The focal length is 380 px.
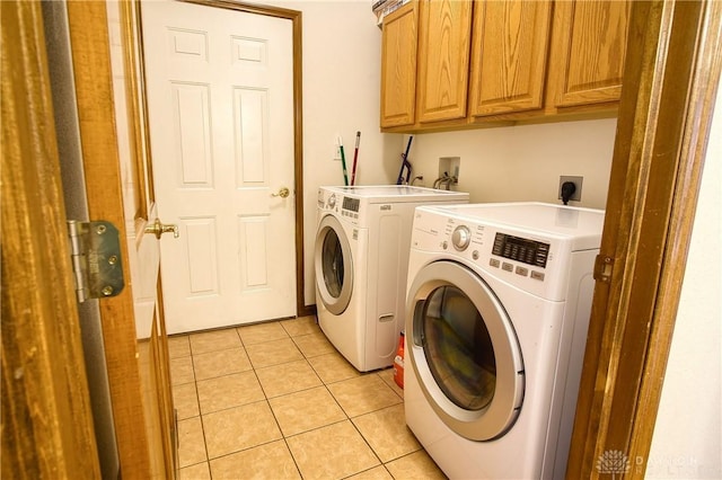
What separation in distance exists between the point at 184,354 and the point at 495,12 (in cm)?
243

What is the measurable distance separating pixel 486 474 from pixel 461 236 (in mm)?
736

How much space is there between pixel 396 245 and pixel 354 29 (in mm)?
1594

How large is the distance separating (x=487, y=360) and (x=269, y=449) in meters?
0.96

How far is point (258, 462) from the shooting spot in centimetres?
148

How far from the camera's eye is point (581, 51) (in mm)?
1346

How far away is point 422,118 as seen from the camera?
7.20 feet

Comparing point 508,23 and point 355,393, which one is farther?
point 355,393

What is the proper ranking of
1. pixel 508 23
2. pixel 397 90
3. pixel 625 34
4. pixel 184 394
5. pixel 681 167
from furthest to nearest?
pixel 397 90 → pixel 184 394 → pixel 508 23 → pixel 625 34 → pixel 681 167

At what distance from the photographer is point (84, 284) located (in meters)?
0.39

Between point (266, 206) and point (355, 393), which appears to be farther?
point (266, 206)

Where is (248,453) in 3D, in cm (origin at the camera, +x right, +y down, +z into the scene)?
(-45, 86, 153)

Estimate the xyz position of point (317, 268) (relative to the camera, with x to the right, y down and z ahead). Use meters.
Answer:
(-0.28, 0.19, 2.47)

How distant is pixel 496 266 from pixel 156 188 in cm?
205

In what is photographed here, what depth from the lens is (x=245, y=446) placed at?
156 cm

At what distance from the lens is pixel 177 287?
245 cm

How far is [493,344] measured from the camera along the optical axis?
3.59 ft

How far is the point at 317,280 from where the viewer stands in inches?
97.2

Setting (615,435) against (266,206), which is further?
(266,206)

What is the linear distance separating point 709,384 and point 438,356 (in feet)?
2.47

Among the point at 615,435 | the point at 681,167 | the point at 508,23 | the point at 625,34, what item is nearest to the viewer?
the point at 681,167

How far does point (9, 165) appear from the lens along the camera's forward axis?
0.30 meters

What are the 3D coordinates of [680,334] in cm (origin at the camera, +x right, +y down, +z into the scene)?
(65, 19, 78)
